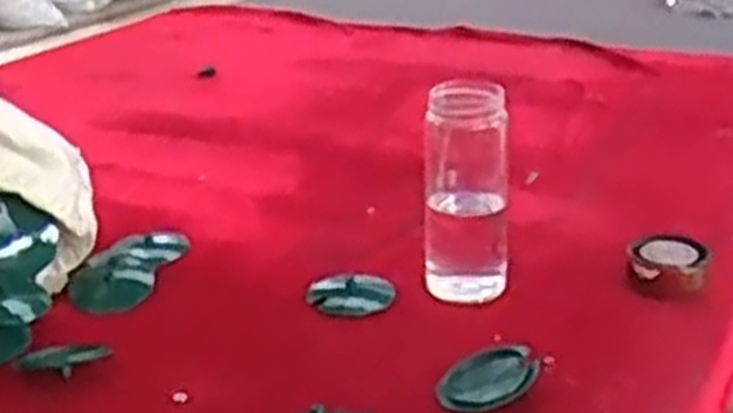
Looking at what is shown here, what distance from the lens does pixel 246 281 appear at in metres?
0.979

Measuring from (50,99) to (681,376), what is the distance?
1.052 metres

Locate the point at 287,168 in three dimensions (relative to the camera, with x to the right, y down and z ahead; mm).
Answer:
(-96, -47, 1257)

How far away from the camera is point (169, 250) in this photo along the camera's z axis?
3.409ft

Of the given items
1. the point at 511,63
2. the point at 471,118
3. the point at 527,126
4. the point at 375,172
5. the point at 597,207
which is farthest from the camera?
the point at 511,63

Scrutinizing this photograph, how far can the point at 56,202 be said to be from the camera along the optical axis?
90.6cm

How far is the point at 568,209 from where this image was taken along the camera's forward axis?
40.19 inches

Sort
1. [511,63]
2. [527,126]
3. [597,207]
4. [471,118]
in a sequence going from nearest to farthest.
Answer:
[471,118] → [597,207] → [527,126] → [511,63]

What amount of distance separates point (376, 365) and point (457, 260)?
15.8 centimetres

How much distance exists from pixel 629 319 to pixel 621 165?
0.858 ft

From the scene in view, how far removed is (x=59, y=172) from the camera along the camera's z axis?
906 millimetres

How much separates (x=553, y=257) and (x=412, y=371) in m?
0.201

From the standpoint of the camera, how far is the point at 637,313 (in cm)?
87.3

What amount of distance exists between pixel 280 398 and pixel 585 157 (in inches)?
20.44

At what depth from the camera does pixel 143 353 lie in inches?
33.30

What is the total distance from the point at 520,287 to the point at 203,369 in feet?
0.935

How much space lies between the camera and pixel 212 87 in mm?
1658

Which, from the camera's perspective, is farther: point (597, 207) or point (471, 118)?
point (597, 207)

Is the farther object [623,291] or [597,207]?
[597,207]

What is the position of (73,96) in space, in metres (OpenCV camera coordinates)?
(-0.453, -0.170, 1.580)

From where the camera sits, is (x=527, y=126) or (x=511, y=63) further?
(x=511, y=63)

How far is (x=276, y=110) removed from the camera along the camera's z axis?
1559 mm

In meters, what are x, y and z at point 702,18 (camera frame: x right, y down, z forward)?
(0.677, -0.380, 2.134)
